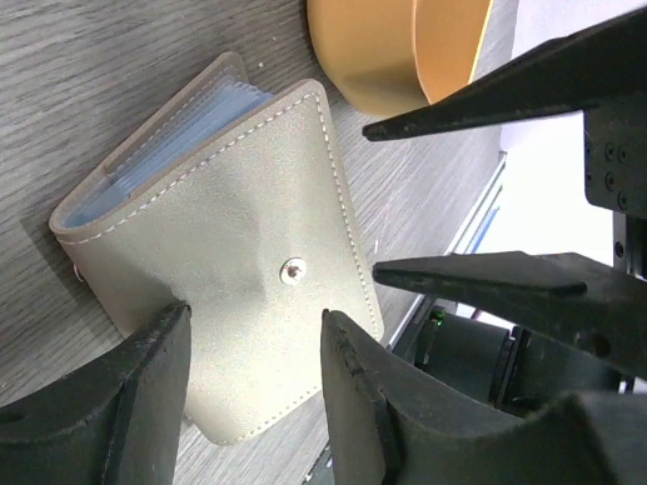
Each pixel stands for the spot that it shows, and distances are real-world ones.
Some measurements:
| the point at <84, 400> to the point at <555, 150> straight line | 651 millimetres |
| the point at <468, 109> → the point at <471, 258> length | 58 millimetres |
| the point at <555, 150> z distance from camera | 643 millimetres |
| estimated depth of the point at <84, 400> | 77 millimetres |
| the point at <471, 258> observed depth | 205 millimetres |
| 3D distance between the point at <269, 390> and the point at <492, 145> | 470 millimetres |
